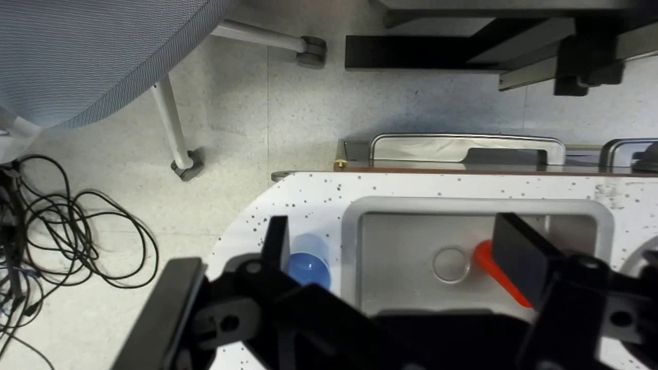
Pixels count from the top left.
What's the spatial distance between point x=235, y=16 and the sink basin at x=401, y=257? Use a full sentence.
From point x=235, y=16 to the sink basin at x=401, y=257 it is 75.1 centimeters.
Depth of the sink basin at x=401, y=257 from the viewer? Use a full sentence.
The range from the camera to the sink basin at x=401, y=257 is 43.5 centimeters.
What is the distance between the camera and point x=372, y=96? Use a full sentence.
The camera sees point x=372, y=96 at a depth of 92.2 centimeters.
